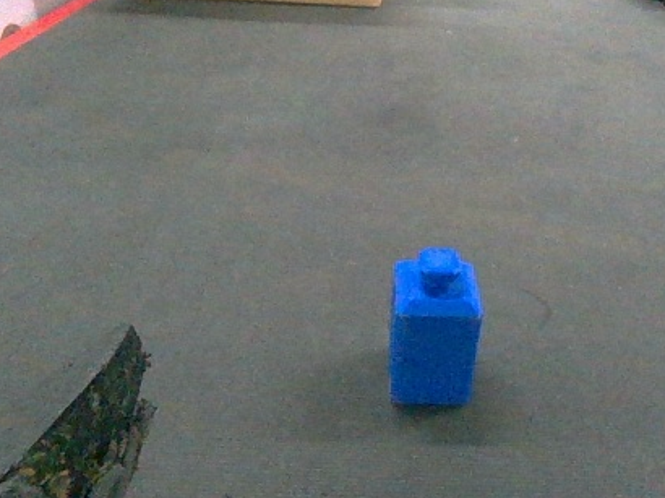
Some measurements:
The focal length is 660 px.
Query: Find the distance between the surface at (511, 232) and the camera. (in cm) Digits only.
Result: 53.1
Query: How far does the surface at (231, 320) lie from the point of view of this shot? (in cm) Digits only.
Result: 44.2
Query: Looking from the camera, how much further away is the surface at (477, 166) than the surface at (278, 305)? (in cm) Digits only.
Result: 17.9
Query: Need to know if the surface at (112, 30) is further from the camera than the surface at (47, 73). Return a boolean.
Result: True
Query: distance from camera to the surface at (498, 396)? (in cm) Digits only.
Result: 38.4
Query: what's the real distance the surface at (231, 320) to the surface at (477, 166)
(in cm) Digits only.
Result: 31.1
